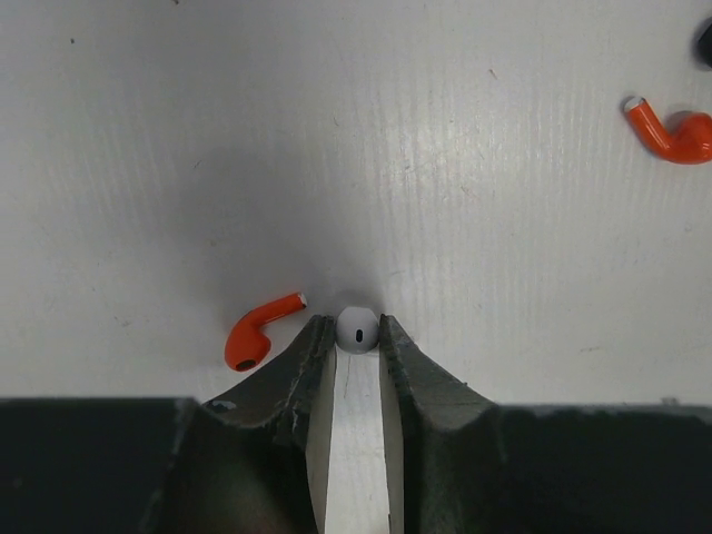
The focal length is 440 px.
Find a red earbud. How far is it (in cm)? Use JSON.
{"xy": [248, 345], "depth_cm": 14.3}
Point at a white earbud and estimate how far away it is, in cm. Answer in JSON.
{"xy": [357, 323], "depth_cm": 14.6}
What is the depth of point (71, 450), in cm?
3.2
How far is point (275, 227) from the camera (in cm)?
13.9
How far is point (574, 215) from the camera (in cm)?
14.8
